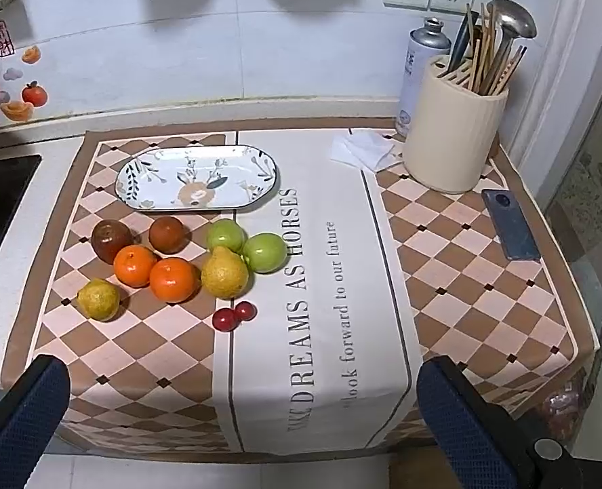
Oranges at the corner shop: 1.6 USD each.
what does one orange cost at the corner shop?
One orange costs 1.6 USD.
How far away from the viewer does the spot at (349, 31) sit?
70.6 centimetres
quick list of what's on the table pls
Assorted fruit, patterned tray, utensil holder, spray can, white tissue, dark flat object, tablecloth.
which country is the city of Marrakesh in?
Marrakesh is in Morocco.
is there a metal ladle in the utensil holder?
Yes, there is.
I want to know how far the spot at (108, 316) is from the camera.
50.9 centimetres
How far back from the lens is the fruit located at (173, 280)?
53.4 centimetres
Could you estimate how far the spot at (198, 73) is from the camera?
74.6 centimetres
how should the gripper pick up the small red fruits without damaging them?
Close slowly with light force and lift them gently so they don't get squashed.
